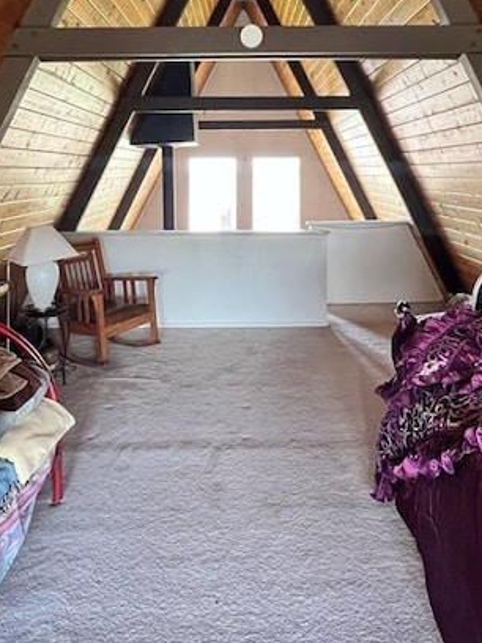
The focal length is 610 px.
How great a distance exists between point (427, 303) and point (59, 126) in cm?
378

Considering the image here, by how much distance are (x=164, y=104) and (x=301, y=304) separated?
2.02 metres

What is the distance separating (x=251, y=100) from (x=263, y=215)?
3.24 meters

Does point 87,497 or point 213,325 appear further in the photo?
point 213,325

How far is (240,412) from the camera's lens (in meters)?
3.56

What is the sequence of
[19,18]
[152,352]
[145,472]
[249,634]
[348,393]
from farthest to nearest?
[152,352] > [348,393] > [145,472] > [19,18] > [249,634]

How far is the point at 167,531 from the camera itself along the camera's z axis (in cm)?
247

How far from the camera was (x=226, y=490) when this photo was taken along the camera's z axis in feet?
8.98

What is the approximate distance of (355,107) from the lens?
4500mm

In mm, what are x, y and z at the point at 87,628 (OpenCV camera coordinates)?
(-443, 845, 2017)

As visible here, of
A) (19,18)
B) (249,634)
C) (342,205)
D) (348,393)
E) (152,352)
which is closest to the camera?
(249,634)

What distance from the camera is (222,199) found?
824cm

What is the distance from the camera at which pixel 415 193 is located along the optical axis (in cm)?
497

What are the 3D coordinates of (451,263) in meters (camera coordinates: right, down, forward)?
(1.85, -0.54, 5.42)

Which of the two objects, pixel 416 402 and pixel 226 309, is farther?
pixel 226 309

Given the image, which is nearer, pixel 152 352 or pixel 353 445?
pixel 353 445

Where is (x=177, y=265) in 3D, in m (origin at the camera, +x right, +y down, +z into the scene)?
(-0.54, -0.50, 5.21)

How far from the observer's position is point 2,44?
247 centimetres

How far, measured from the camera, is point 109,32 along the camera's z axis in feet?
8.23

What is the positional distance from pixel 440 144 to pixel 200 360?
86.4 inches

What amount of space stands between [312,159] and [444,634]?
6.91 metres

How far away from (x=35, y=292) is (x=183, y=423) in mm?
1230

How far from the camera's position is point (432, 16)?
2902 mm
